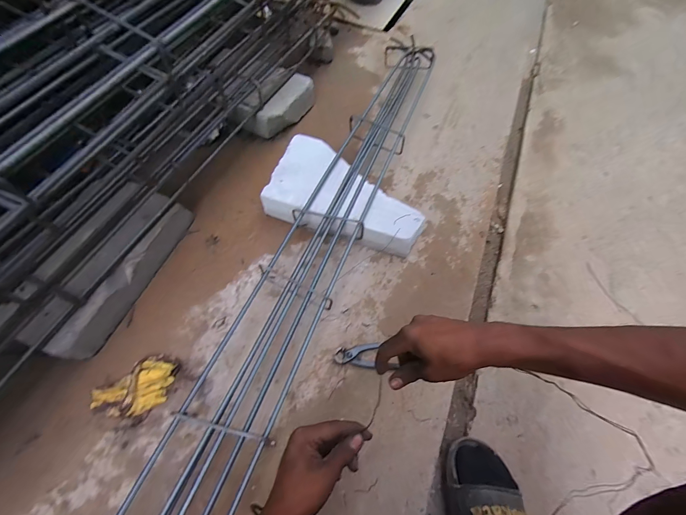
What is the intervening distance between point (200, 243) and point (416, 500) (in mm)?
633

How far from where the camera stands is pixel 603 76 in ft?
3.46

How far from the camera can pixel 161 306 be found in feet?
2.00

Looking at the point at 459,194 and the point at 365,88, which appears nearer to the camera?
the point at 459,194

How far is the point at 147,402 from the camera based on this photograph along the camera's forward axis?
0.52m

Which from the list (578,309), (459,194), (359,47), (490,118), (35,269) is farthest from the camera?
(359,47)

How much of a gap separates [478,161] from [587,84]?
0.57 m

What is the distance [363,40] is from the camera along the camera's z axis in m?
1.09

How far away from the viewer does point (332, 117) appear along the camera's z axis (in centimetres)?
87.7

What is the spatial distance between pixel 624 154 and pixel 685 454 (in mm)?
750

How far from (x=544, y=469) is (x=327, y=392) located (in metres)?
0.39

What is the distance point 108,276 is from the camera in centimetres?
54.5

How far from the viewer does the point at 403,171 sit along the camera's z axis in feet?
2.61

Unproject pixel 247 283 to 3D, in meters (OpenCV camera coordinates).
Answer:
(-0.202, 0.055, 0.634)

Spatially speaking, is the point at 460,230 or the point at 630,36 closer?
the point at 460,230

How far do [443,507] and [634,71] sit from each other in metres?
1.54

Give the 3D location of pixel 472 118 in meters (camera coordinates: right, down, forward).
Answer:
(0.384, -0.412, 0.889)

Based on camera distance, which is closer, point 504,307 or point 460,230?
point 504,307

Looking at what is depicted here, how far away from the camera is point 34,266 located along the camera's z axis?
525 mm

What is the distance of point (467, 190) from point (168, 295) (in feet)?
2.44

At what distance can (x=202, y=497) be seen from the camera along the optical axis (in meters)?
0.44

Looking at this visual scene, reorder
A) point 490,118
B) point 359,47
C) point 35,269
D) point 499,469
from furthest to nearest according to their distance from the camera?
point 359,47, point 490,118, point 35,269, point 499,469

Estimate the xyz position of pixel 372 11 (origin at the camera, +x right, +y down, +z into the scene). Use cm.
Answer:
(12.0, -100.7, 122.7)
